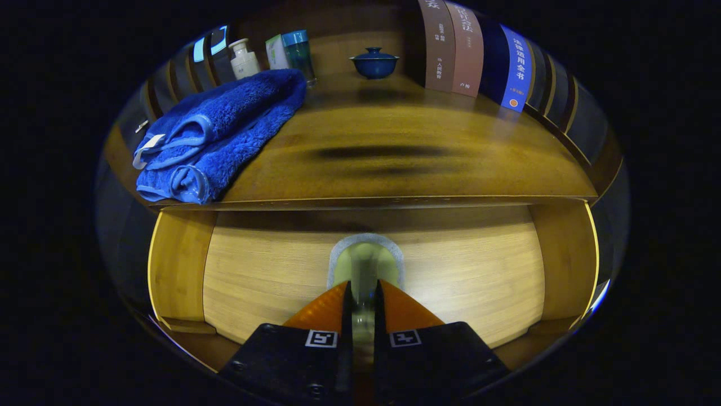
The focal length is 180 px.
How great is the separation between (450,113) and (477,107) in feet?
0.183

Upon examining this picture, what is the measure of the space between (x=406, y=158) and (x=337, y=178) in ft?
0.135

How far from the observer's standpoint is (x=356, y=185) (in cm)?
9.0

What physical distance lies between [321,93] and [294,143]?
119mm

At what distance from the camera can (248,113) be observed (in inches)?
3.79

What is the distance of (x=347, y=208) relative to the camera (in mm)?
92

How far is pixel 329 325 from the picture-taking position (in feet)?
0.237

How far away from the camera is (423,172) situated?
9.2cm

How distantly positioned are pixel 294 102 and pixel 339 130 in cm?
8.5

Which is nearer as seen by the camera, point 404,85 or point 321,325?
point 321,325

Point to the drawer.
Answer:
(473, 263)

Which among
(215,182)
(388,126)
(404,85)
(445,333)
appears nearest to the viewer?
(445,333)

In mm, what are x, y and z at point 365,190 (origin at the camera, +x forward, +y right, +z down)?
(88, 0, -11)

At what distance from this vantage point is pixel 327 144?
11.1 cm

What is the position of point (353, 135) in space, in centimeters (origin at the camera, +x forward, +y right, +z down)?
(11.4, -0.8, -5.8)

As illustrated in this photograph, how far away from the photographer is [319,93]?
0.176 metres

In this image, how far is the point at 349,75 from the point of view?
0.218 metres
